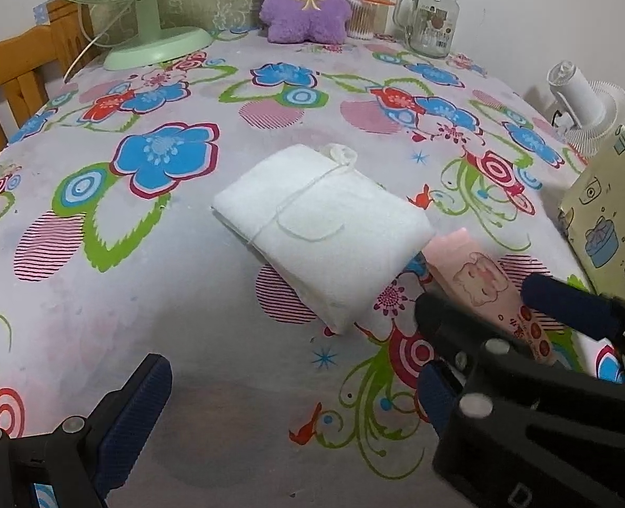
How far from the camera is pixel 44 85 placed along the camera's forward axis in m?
0.419

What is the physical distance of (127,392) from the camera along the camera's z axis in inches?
3.11

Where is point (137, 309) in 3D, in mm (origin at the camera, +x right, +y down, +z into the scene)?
(-80, 25, 131)

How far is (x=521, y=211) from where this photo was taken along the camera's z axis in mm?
202

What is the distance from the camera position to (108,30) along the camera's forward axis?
403 mm

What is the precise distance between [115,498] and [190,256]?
11.8cm

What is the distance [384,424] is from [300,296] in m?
0.063

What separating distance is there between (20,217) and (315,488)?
24.6 centimetres

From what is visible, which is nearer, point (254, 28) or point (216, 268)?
point (216, 268)

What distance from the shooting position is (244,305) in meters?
0.138

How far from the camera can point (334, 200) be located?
144 mm

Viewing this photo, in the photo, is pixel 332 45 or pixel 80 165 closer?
pixel 80 165

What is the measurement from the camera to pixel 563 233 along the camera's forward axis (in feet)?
0.639

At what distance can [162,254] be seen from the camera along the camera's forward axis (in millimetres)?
151

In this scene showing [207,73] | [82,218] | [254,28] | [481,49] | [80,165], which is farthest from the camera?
[481,49]

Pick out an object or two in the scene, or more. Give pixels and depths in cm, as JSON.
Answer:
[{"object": "drawstring", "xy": [294, 198], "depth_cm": 14.5}, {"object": "flowered tablecloth", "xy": [184, 322], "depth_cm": 13.0}]

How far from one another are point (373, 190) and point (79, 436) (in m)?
0.149

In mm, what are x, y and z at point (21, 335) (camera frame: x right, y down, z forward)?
(-148, 40, 111)
